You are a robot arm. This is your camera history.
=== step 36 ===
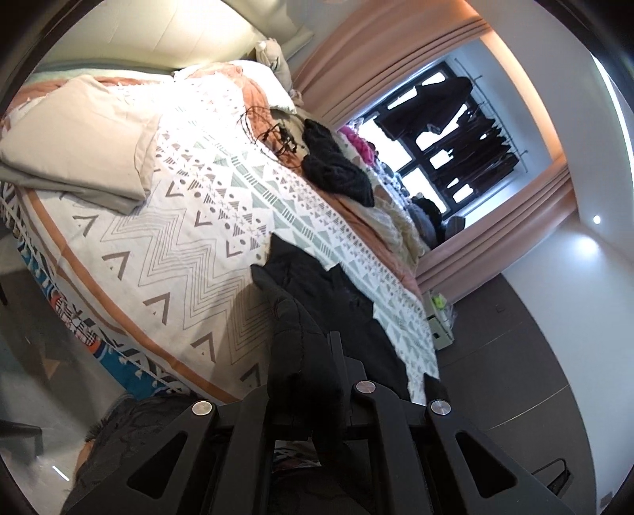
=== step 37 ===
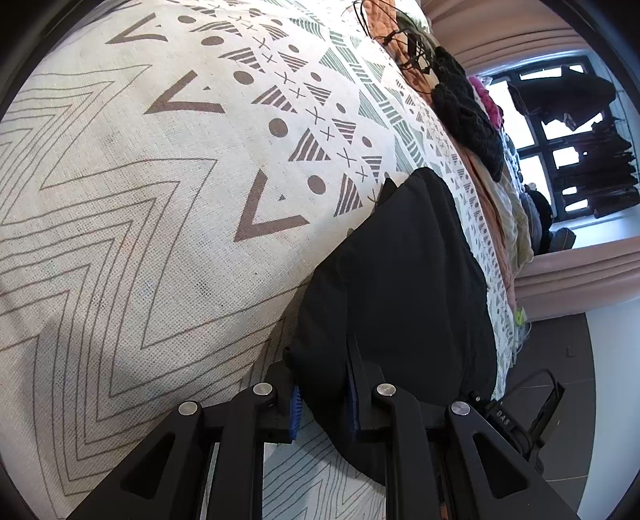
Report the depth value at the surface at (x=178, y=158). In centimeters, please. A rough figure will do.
Approximately 9 centimeters
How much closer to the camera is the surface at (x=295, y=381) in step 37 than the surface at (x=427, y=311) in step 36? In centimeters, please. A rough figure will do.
169 centimeters
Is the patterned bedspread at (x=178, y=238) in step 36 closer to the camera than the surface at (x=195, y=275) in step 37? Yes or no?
No
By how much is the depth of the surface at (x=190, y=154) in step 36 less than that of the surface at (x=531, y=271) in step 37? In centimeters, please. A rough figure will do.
73 centimeters
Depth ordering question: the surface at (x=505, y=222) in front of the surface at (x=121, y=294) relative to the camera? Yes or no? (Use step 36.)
No
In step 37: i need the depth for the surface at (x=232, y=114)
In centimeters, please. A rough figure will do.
Approximately 11 centimeters
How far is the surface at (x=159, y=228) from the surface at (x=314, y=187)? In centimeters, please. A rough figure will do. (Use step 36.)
Approximately 80 centimeters
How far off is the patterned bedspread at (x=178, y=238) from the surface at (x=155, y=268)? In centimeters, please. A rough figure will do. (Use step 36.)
Approximately 8 centimeters
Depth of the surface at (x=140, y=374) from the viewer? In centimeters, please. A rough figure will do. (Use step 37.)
Approximately 7 centimeters
